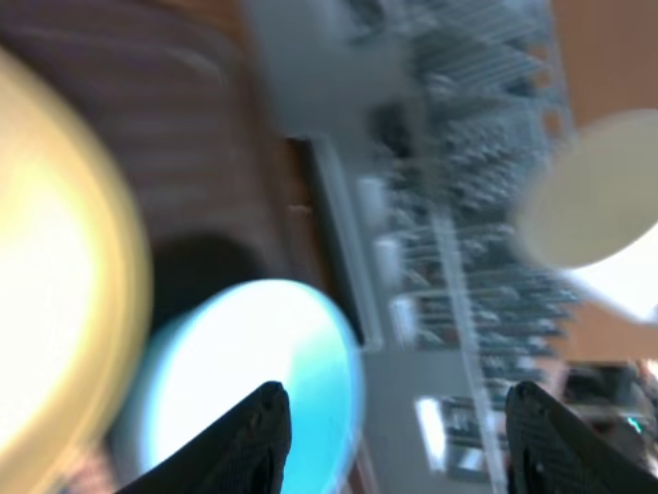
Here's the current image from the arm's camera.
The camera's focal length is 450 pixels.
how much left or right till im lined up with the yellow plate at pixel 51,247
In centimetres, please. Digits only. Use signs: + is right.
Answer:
-13.2
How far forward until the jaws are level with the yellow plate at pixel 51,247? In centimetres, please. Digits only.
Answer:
8.1
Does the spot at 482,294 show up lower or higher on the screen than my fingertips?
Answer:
higher
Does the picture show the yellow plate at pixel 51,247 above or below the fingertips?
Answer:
above
